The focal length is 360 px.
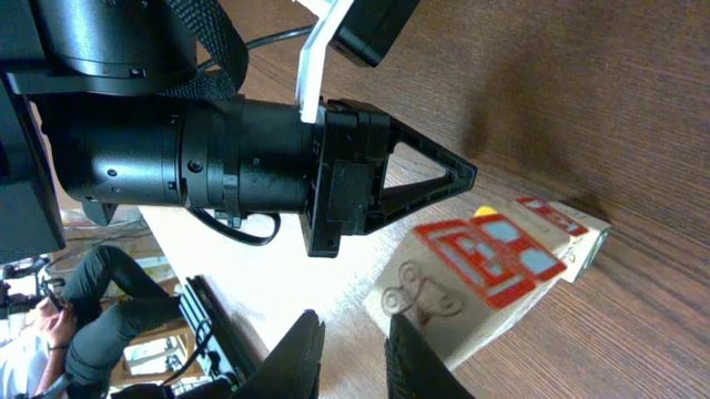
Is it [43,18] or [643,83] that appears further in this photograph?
[643,83]

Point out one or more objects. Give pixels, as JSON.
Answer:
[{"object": "seated person", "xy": [78, 299]}]

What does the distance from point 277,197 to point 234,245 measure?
12.95 inches

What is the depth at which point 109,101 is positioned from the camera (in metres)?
0.15

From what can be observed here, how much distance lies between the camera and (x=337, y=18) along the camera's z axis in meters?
0.15

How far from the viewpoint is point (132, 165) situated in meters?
0.15

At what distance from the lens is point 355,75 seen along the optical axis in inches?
12.35

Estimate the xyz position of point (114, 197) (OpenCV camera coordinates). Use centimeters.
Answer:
(-10.6, 0.0, 16.0)

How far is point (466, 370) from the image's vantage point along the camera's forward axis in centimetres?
24.9

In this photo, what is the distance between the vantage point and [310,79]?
0.16 m

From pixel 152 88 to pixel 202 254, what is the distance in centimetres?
45.2

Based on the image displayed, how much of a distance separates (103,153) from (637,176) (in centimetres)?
25.1

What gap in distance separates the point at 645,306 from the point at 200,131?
232 millimetres

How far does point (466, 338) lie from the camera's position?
0.311ft

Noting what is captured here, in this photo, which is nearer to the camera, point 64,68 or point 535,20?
point 64,68

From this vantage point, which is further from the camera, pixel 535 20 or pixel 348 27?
pixel 535 20

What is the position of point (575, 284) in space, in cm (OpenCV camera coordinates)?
(12.6, 4.9, 20.1)

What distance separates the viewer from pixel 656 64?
0.17m
